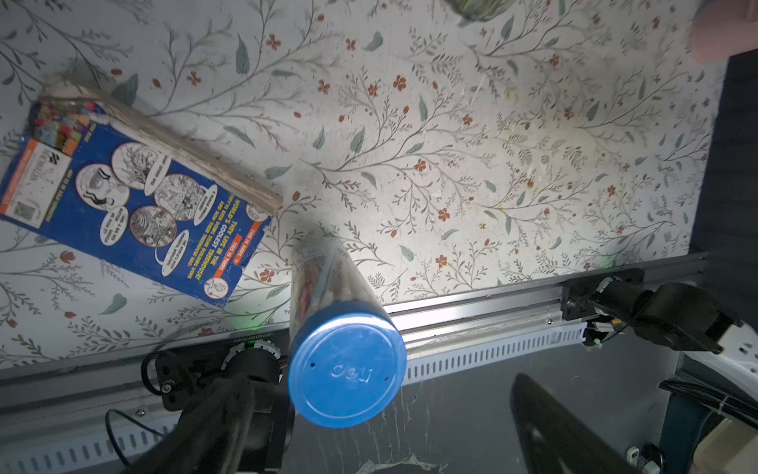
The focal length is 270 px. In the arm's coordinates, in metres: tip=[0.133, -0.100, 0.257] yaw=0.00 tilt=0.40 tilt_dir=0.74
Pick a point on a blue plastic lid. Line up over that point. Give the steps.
Blue plastic lid: at (347, 369)
Spot straight below the gripper: (354, 325)
Error right in the image ≈ -0.004 m
Error up in the image ≈ -0.023 m
Image right, in the arm's axes = (cos(yaw), sin(yaw)) = (cos(0.00), sin(0.00)) = (1.000, 0.000)
Image up, in the arm's axes = (-sin(yaw), cos(yaw)) = (0.000, 1.000)
Move = error right * image right + error up * image up = -0.004 * (1.000, 0.000) + (-0.023) * (0.000, 1.000) = (-0.004, -0.023) m
New position = tip + move = (0.133, -0.100) + (-0.004, -0.023) = (0.129, -0.123) m
Distance to move = sqrt((-0.004)^2 + (-0.023)^2) = 0.023 m
Lined up before moving (within 0.02 m)? 0.023 >= 0.02, so no
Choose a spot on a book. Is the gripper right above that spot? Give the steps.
Book: at (136, 197)
Spot straight below the gripper: (354, 325)
Error right in the image ≈ -0.165 m
Error up in the image ≈ 0.053 m
Image right, in the arm's axes = (cos(yaw), sin(yaw)) = (cos(0.00), sin(0.00)) = (1.000, 0.000)
Image up, in the arm's axes = (-sin(yaw), cos(yaw)) = (0.000, 1.000)
Move = error right * image right + error up * image up = -0.165 * (1.000, 0.000) + 0.053 * (0.000, 1.000) = (-0.165, 0.053) m
New position = tip + move = (0.133, -0.100) + (-0.165, 0.053) = (-0.032, -0.047) m
Distance to move = sqrt((-0.165)^2 + 0.053^2) = 0.173 m
Lined up (within 0.02 m)? 0.173 >= 0.02, so no
